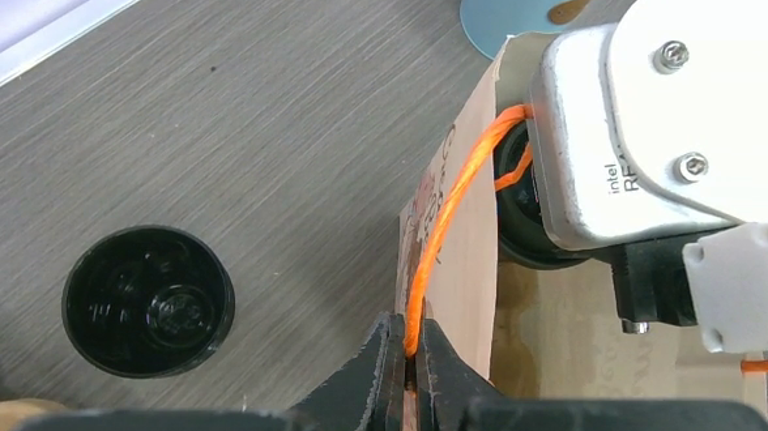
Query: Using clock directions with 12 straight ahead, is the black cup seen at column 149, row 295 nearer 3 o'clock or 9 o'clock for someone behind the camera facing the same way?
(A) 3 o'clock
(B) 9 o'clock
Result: B
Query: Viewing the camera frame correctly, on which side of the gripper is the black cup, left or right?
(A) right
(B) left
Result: B
